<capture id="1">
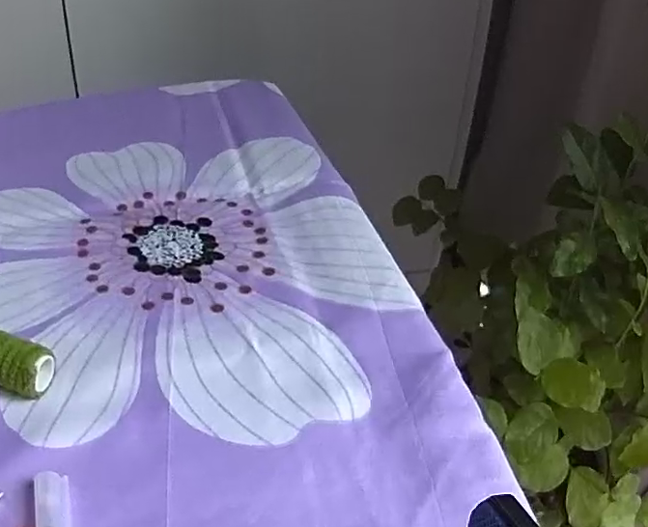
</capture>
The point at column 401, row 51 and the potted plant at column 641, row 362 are 477 millimetres apart.
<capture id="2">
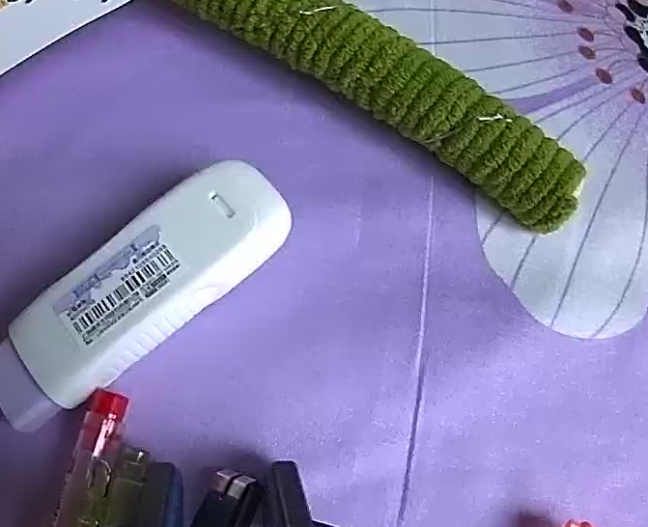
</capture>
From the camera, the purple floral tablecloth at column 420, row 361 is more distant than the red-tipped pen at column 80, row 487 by 22 millimetres.
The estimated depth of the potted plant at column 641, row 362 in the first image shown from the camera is 458 millimetres.
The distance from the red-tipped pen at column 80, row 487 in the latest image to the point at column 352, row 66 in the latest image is 117 millimetres.
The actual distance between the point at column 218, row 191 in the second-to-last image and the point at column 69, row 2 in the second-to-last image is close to 382 millimetres.
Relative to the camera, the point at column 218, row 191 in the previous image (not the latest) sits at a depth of 338 millimetres.
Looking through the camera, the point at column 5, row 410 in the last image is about 115 millimetres away.
